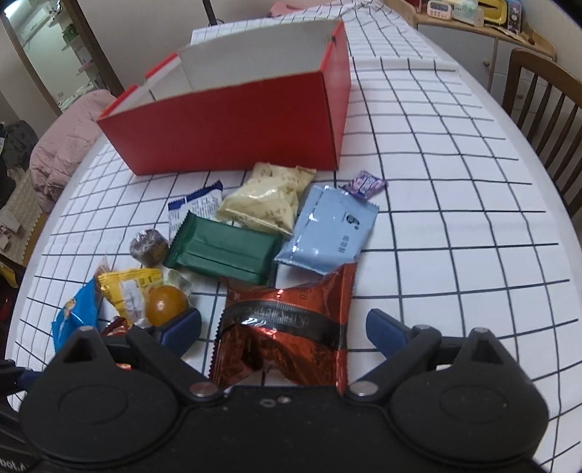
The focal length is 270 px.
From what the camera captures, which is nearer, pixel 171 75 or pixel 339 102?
pixel 339 102

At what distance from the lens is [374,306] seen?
18.4 centimetres

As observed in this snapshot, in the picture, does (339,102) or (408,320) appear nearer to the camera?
(408,320)

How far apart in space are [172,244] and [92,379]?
6.73 inches

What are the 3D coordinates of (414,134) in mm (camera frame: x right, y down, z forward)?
(150, -131, 267)

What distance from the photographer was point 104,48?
0.82 meters

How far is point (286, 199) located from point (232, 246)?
0.188 ft

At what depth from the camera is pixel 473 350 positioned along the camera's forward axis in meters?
0.07

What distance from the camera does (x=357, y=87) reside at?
1.130 ft

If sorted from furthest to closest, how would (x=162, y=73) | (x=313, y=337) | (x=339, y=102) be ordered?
1. (x=162, y=73)
2. (x=339, y=102)
3. (x=313, y=337)

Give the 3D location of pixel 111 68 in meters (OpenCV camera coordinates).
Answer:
(-1.719, -1.782, 1.834)

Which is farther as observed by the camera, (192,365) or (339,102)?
(339,102)

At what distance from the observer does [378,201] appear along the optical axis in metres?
0.23

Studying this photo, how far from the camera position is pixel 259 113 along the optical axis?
0.21m

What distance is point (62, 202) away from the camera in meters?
0.38

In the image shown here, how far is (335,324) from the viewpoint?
0.459 feet

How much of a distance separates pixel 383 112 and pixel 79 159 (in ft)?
3.37

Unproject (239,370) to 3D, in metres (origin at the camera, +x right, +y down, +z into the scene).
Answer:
(-0.026, 0.072, 0.146)

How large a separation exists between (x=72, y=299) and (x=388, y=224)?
0.31m

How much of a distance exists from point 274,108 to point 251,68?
242 millimetres

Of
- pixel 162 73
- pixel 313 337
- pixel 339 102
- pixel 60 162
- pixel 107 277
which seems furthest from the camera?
pixel 60 162

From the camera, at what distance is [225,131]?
0.778 ft

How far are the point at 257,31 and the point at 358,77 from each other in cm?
17.5
